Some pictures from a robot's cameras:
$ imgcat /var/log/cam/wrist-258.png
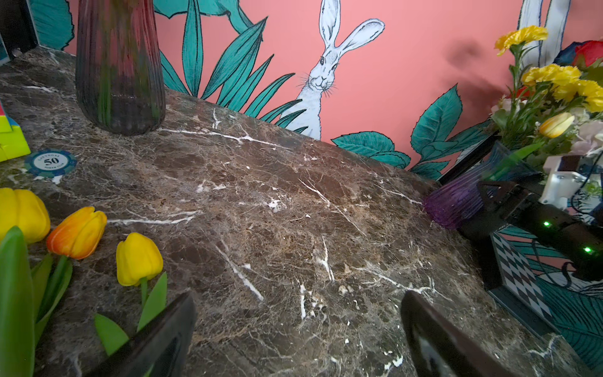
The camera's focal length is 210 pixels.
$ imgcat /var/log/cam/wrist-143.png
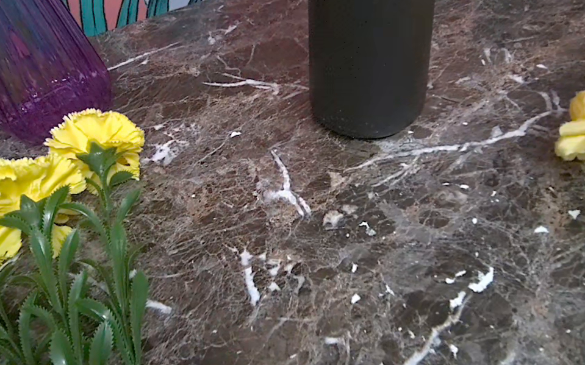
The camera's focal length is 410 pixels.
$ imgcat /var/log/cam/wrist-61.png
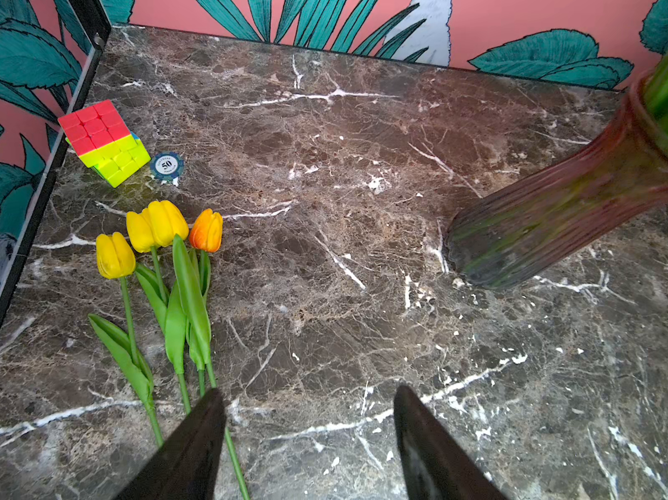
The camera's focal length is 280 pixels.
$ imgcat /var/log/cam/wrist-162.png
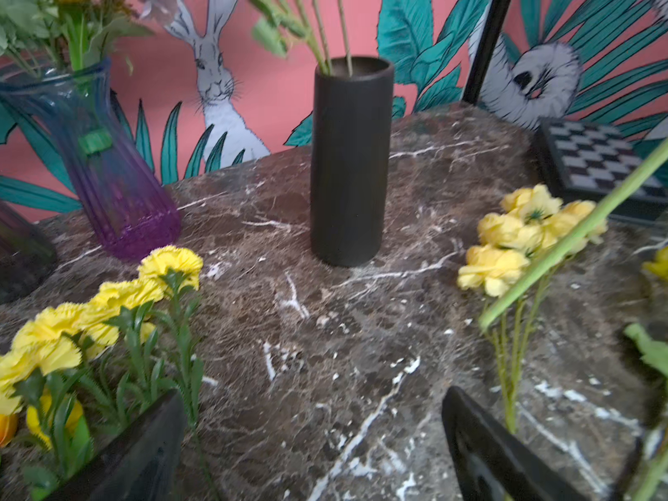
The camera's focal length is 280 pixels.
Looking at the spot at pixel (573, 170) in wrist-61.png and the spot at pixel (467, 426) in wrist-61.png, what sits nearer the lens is the spot at pixel (573, 170) in wrist-61.png.
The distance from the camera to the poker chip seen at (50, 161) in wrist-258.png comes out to 0.24 m.
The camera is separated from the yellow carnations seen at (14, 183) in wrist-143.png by 0.26 m.
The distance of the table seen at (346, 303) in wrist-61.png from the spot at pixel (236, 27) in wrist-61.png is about 0.46 m.
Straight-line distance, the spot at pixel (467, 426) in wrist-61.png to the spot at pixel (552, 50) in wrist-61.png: 0.64 m.
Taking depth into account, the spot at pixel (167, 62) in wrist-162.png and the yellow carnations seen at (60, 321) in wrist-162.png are 0.39 m apart.
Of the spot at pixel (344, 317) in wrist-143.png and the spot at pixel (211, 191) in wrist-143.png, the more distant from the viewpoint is the spot at pixel (211, 191) in wrist-143.png.
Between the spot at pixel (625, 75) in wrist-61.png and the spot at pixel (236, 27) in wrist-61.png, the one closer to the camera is the spot at pixel (236, 27) in wrist-61.png.
